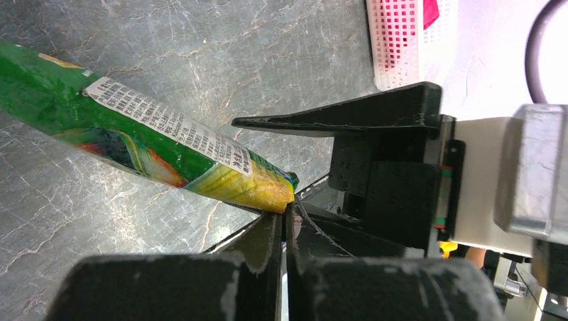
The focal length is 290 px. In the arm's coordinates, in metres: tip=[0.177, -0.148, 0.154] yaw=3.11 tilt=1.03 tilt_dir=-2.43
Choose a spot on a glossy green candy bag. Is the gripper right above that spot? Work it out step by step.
Glossy green candy bag: pixel (74, 103)
Going straight down, the gripper lands at: (284, 197)
Offset right in the picture ≈ -0.076 m
Offset up in the picture ≈ 0.051 m
Picture right, in the arm's axes = (cos(yaw), sin(yaw)) = (cos(3.11), sin(3.11)) = (-1.000, 0.032)
Picture up, in the arm's axes = (-sin(yaw), cos(yaw)) = (-0.032, -1.000)
Move = offset right × picture right + offset up × picture up = -0.076 × (-1.000, 0.032) + 0.051 × (-0.032, -1.000) = (0.074, -0.053) m
Target = tip + move = (0.177, -0.148) + (0.074, -0.053) = (0.251, -0.201) m
Length of the move = √(0.074² + (-0.053)²) = 0.091 m
Lined up (within 0.02 m)? 0.091 ≥ 0.02, so no
